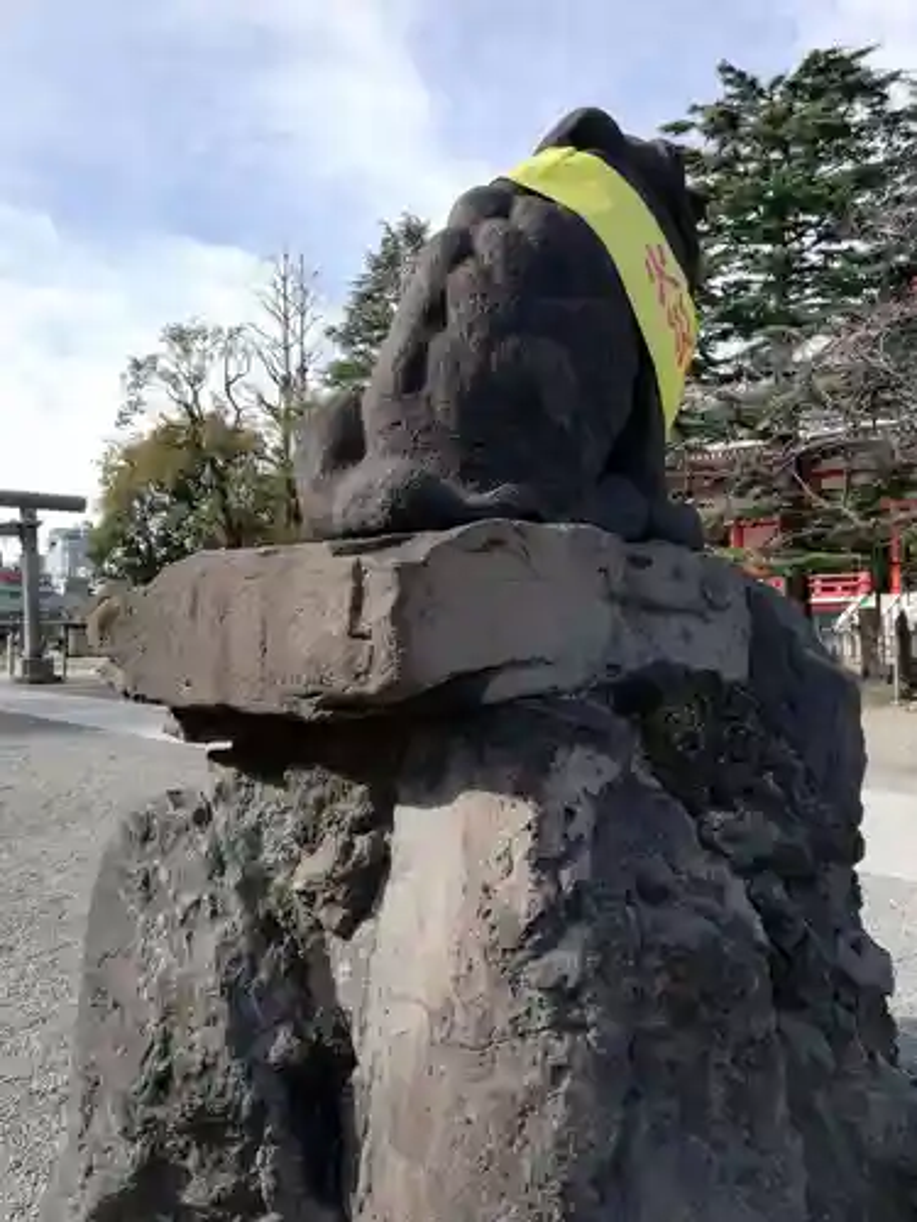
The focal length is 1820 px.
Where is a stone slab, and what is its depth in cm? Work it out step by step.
Pixel: (421, 619)
Edge pixels: (103, 643), (744, 600)
Span in pixels = √((744 - 103)² + (643 - 600)²) = 642 px
Physical span ≈ 106.5 cm
Distance = focal length · physical span / span in pixels = 1820 · 106.5 / 642 = 301.9 cm
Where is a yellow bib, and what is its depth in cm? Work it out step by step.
Pixel: (627, 257)
Edge pixels: (563, 150), (681, 404)
Span in pixels = √((681 - 563)² + (404 - 150)²) = 280 px
Physical span ≈ 54.9 cm
Distance = focal length · physical span / span in pixels = 1820 · 54.9 / 280 = 356.9 cm
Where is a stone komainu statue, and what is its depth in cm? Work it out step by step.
Pixel: (529, 358)
Edge pixels: (377, 534), (681, 157)
Span in pixels = √((681 - 377)² + (534 - 157)²) = 484 px
Physical span ≈ 90.6 cm
Distance = focal length · physical span / span in pixels = 1820 · 90.6 / 484 = 340.7 cm
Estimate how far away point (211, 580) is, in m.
3.199
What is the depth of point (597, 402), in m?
3.462
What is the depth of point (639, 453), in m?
3.614
